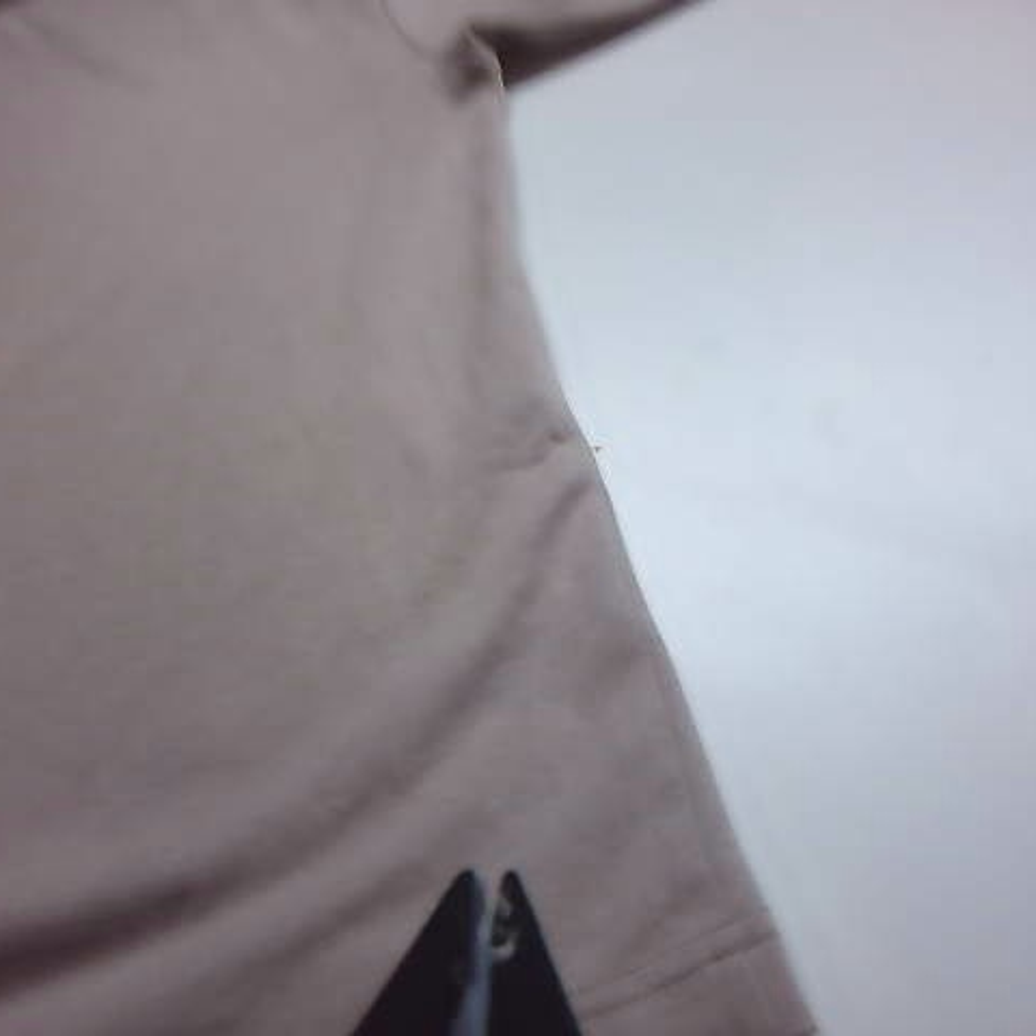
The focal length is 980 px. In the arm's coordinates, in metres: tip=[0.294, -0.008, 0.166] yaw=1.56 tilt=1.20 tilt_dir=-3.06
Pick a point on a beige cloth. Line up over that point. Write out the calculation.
Beige cloth: at (197, 497)
Where the gripper would land: below the image
Gap right in the image ~ -0.150 m
Gap up in the image ~ 0.163 m
Image right, in the arm's axes = (cos(yaw), sin(yaw)) = (cos(1.56), sin(1.56)) = (0.011, 1.000)
Image up, in the arm's axes = (-sin(yaw), cos(yaw)) = (-1.000, 0.011)
Move = gap right * image right + gap up * image up = -0.150 * (0.011, 1.000) + 0.163 * (-1.000, 0.011) = (-0.165, -0.148) m
Target = tip + move = (0.294, -0.008) + (-0.165, -0.148) = (0.129, -0.156) m
Length of the move = sqrt((-0.165)**2 + (-0.148)**2) = 0.222 m
Lined up before the move (within 0.02 m)? 0.222 >= 0.02, so no
